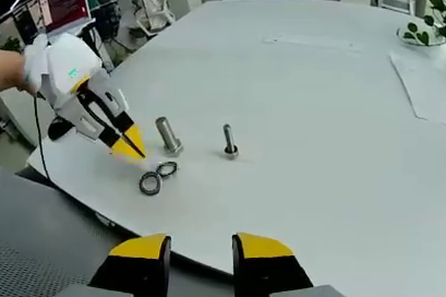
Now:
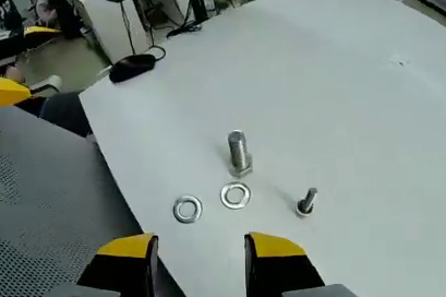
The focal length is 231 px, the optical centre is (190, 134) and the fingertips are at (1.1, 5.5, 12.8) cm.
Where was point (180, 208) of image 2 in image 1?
[145, 182]
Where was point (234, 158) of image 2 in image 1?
[166, 139]
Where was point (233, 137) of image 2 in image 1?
[158, 120]
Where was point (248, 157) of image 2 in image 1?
[176, 140]
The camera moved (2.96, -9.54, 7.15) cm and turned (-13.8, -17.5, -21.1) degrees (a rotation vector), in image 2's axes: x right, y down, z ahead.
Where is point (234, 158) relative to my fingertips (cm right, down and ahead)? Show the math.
In image 1: (166, 139)
Lens distortion: small
Without the rotation = (166, 139) rotated by (13.8, 17.5, 21.1) degrees = (247, 87)
Shift in y = 87 - 158 = -71 px
Pixels from centre = 87 - 134 = -47 px
Depth = (focal length * move down - pixels from centre * move ahead) / shift = (231 * (-9.54) - (-47) * 7.15) / (-71) = (-2203.74 - (-336.05)) / (-71) = -1867.69 / (-71) = 26.3 cm
Right of the camera ≈ 5.2 cm
Down from the camera ≈ 2.8 cm
From the fingertips = (right, down, depth) - fingertips = (5.2, 2.8, 26.3) - (1.1, 5.5, 12.8) = (4.1, -2.7, 13.5) cm
Between the fingers? no
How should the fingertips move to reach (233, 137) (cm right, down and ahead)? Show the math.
In image 1: (158, 120)
Lens distortion: small
Without the rotation = (158, 120) rotated by (13.8, 17.5, 21.1) degrees = (246, 65)
Shift in y = 65 - 137 = -72 px
Pixels from centre = 65 - 134 = -69 px
Depth = (focal length * move down - pixels from centre * move ahead) / shift = (231 * (-9.54) - (-69) * 7.15) / (-72) = (-2203.74 - (-493.35)) / (-72) = -1710.39 / (-72) = 23.8 cm
Right of the camera ≈ 4.6 cm
Down from the camera ≈ 0.3 cm
From the fingertips = (right, down, depth) - fingertips = (4.6, 0.3, 23.8) - (1.1, 5.5, 12.8) = (3.5, -5.2, 11.0) cm
Between the fingers? no
